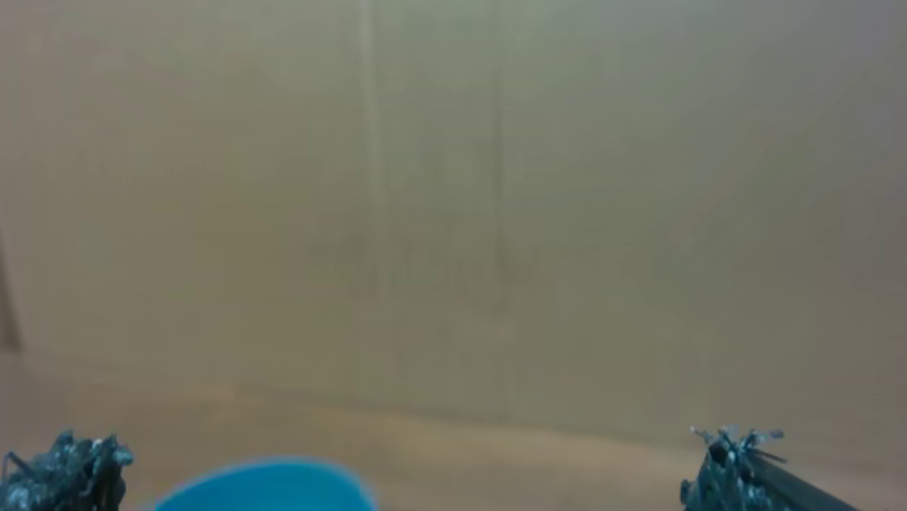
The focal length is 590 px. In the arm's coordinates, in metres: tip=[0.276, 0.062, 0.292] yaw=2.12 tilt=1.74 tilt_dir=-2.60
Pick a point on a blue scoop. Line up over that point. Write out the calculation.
Blue scoop: at (281, 500)
Spot straight below the gripper: below the image
Error right in the image ≈ -0.116 m
Error up in the image ≈ 0.288 m
Image right, in the arm's axes = (cos(yaw), sin(yaw)) = (cos(2.12), sin(2.12)) = (-0.522, 0.853)
Image up, in the arm's axes = (-sin(yaw), cos(yaw)) = (-0.853, -0.522)
Move = error right · image right + error up · image up = -0.116 · (-0.522, 0.853) + 0.288 · (-0.853, -0.522) = (-0.185, -0.249) m
Target = tip + move = (0.276, 0.062) + (-0.185, -0.249) = (0.091, -0.187) m
Distance to move = √((-0.185)² + (-0.249)²) = 0.310 m
Lined up before the move (within 0.02 m)? 0.310 ≥ 0.02, so no
